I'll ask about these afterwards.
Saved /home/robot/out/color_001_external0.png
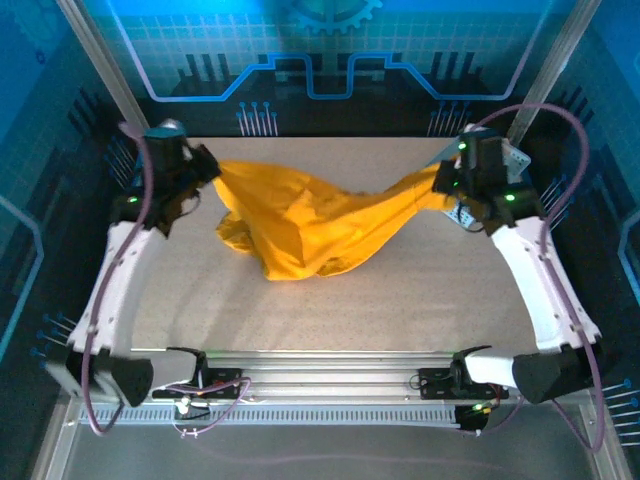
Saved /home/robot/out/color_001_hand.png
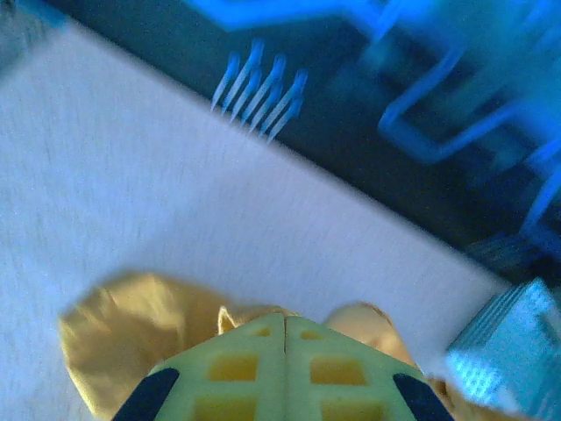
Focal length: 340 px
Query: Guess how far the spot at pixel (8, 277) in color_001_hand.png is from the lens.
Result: ~0.331 m
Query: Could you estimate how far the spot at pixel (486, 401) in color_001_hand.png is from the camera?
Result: ~0.554 m
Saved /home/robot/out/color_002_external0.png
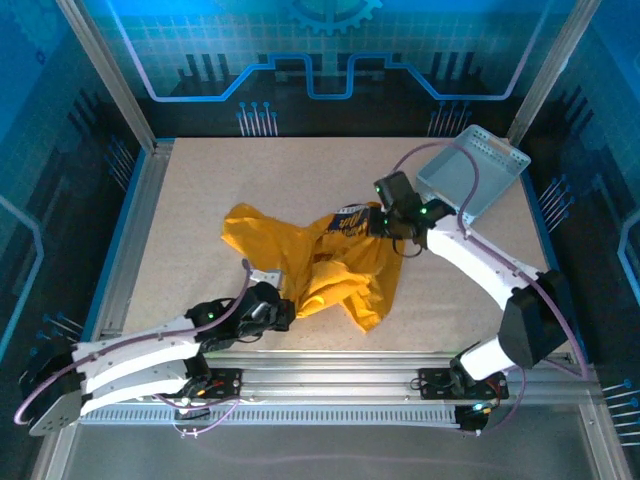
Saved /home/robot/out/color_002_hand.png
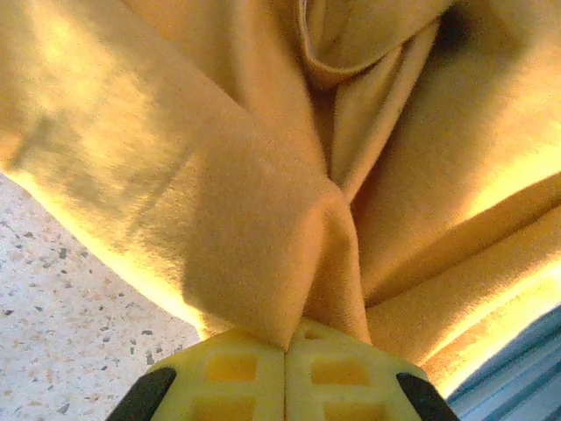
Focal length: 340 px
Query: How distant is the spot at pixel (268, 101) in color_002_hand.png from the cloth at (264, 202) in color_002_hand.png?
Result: ~0.041 m
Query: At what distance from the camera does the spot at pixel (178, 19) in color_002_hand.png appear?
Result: ~0.105 m
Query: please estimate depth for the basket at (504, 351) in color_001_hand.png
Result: ~0.655 m
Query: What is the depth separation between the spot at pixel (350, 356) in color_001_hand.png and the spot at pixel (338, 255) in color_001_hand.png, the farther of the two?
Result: ~0.495 m
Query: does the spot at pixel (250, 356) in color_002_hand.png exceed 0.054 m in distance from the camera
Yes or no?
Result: yes
